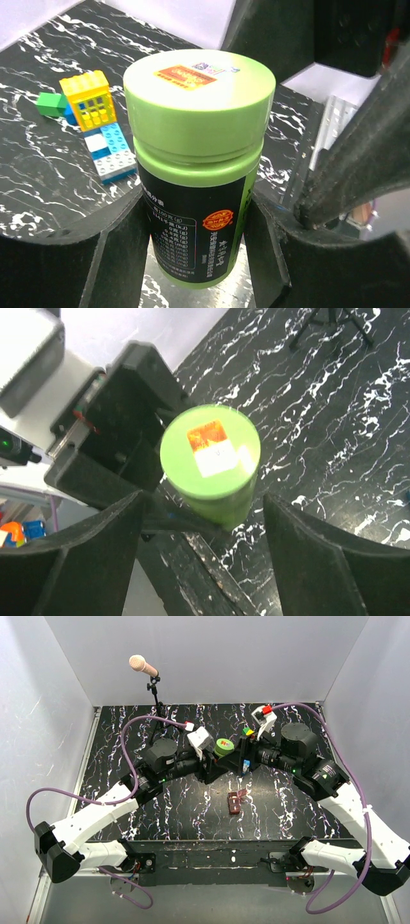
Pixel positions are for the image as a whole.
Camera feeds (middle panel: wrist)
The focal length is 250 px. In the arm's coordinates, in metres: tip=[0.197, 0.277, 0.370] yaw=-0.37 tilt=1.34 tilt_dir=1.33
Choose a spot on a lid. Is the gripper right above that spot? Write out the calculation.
Lid: pixel (209, 459)
Going straight down, the gripper lands at: (202, 498)
Gap right in the picture ≈ 0.021 m
Gap up in the picture ≈ 0.007 m
Picture right, in the arm's axes = (cos(yaw), sin(yaw)) = (cos(-0.37), sin(-0.37)) = (0.932, -0.362)
Picture up, in the arm's axes = (-sin(yaw), cos(yaw)) = (0.362, 0.932)
Move = gap right · picture right + gap up · picture up = 0.021 · (0.932, -0.362) + 0.007 · (0.362, 0.932) = (0.022, -0.001) m
New position = tip + move = (0.197, 0.277) + (0.022, -0.001) = (0.219, 0.276) m
Length of the move = √(0.022² + (-0.001)²) = 0.022 m
Lined up (within 0.02 m)? 0.022 ≥ 0.02, so no
